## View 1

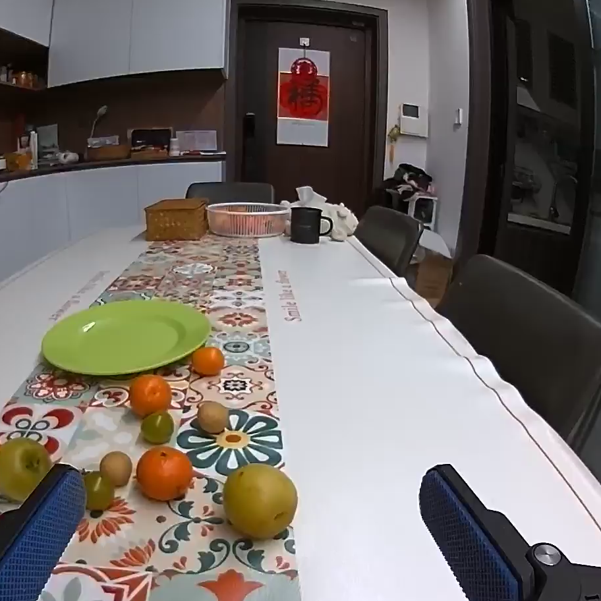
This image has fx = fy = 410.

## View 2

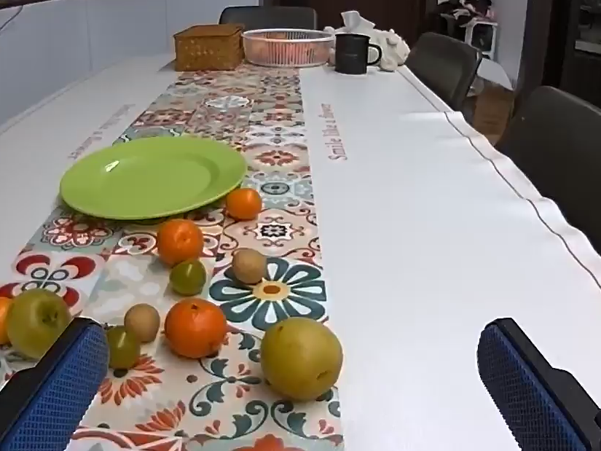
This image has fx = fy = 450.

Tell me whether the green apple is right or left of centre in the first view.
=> left
